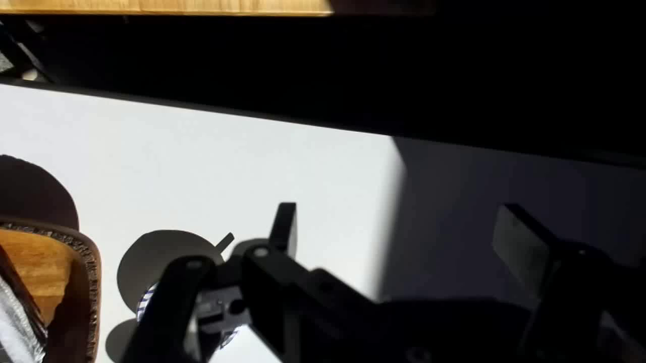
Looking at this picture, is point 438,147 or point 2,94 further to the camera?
point 438,147

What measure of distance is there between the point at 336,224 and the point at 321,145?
0.13 meters

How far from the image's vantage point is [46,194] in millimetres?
480

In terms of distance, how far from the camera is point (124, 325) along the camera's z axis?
21.69 inches

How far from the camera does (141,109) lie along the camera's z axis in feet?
1.60

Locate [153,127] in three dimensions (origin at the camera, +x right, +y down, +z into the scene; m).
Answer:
(-0.230, -0.075, 0.497)

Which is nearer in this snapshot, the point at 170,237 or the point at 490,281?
the point at 170,237

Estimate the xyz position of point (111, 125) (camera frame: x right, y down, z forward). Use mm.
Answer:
(-278, -75, 482)

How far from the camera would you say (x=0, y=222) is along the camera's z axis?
16.71 inches

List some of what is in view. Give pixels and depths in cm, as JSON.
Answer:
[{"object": "basket", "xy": [89, 289], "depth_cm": 47.3}]

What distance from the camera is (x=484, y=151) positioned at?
25.91 inches

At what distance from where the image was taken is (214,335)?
11.6 centimetres

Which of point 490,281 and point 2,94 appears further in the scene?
point 490,281

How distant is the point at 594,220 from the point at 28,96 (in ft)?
3.14

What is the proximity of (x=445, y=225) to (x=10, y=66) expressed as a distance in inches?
53.31

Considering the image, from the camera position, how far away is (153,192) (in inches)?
20.34

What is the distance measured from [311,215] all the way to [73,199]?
32.8 centimetres

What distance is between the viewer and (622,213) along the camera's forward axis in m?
0.75
